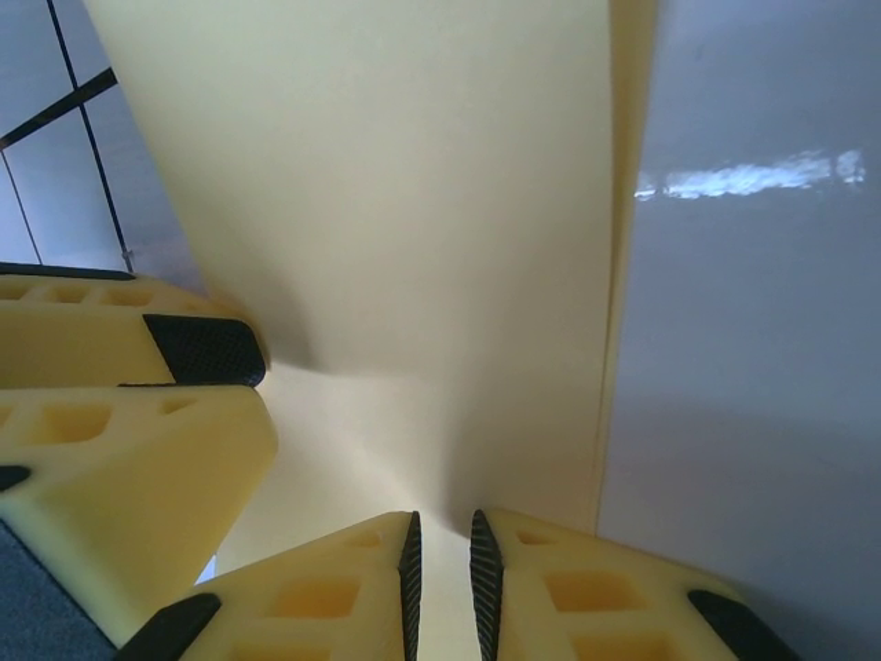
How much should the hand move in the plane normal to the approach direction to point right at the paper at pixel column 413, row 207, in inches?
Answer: left by 0.2 and up by 2.1
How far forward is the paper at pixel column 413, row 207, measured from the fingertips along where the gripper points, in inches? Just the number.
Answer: 0.4
